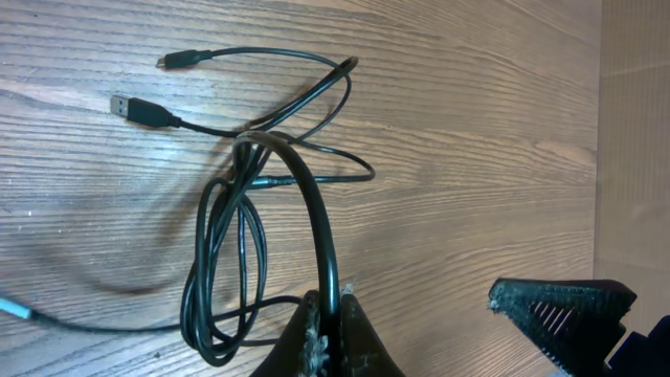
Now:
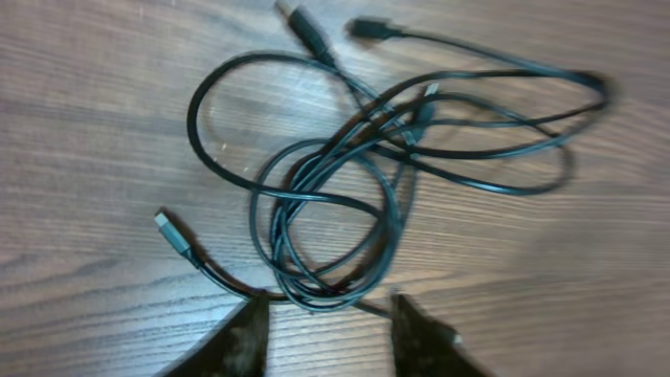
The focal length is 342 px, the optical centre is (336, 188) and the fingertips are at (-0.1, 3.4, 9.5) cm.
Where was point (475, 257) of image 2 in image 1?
[304, 267]
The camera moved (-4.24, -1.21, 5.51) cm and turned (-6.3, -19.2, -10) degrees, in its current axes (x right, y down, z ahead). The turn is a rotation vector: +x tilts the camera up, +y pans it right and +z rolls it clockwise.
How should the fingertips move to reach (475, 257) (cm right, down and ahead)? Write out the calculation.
In image 1: (304, 267)
Lens distortion: small
With the camera's turn undone = (304, 267) rotated by (6.3, 19.2, 10) degrees = (409, 233)
Shift in x = 409 - 475 = -66 px
Pixels from centre = 409 - 336 = 73 px
Depth = (focal length * move right - pixels from centre * move ahead) / shift = (342 * (-4.24) - 73 * 5.51) / (-66) = (-1450.08 - 402.23) / (-66) = -1852.31 / (-66) = 28.1 cm
Right of the camera = (x - centre x) * depth / focal length = (475 - 336) * 28.1 / 342 = 11.4 cm
Down from the camera = (y - centre y) * depth / focal length = (257 - 188) * 28.1 / 342 = 5.7 cm
Offset = (right, down, depth) - fingertips = (11.4, 5.7, 28.1) - (-0.1, 3.4, 9.5) = (11.5, 2.3, 18.6) cm
Is that point where the fingertips would close? no
